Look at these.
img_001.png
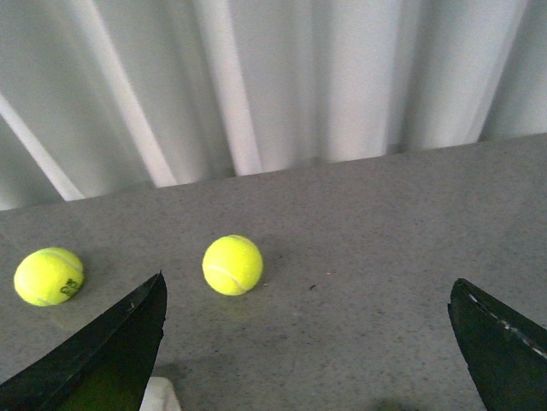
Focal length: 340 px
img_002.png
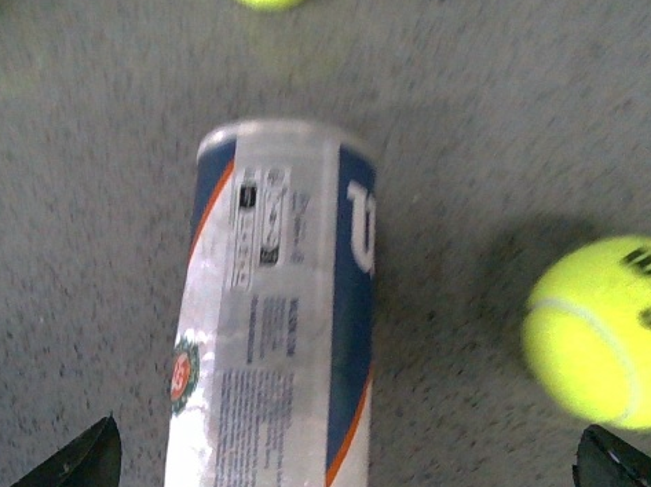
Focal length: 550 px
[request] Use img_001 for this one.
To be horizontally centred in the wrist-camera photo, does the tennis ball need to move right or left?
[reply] right
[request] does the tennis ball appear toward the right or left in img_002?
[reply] right
